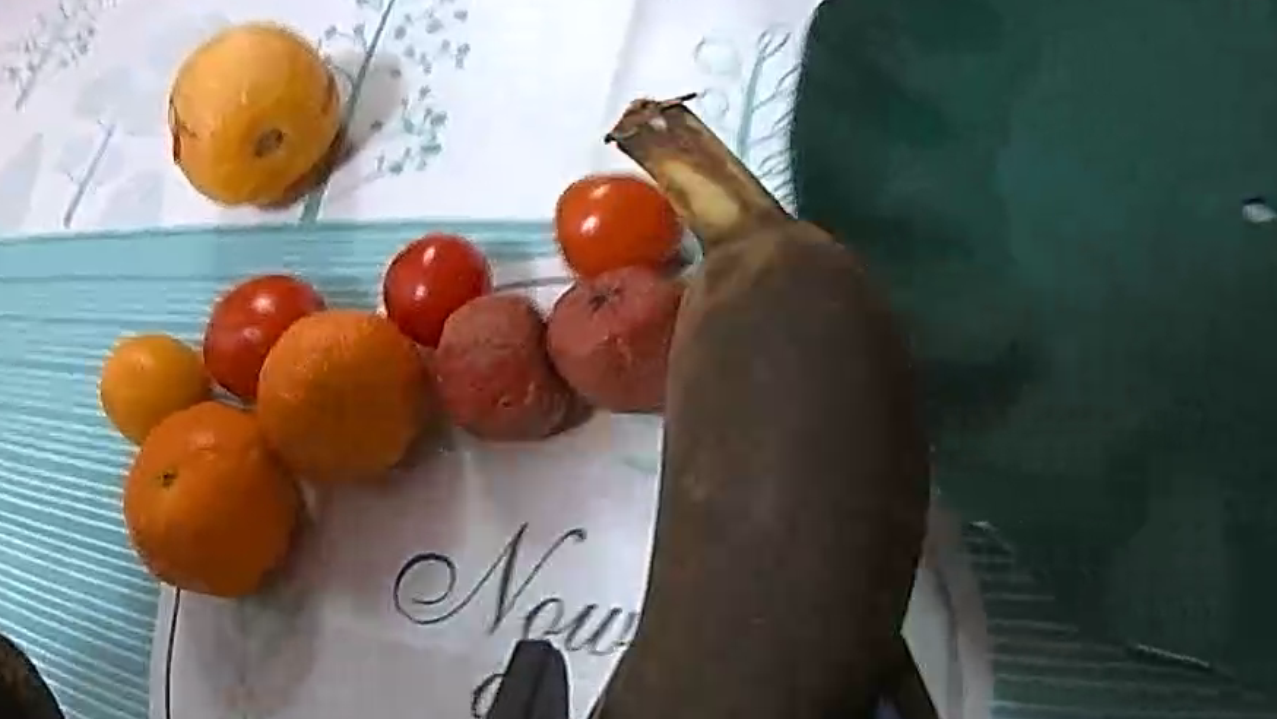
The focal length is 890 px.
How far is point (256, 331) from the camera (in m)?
0.194
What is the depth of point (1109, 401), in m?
0.173
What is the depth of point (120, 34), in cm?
30.0
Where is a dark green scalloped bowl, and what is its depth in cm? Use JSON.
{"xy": [1244, 257], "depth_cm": 18.0}
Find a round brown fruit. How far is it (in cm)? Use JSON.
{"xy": [611, 323], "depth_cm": 17.5}
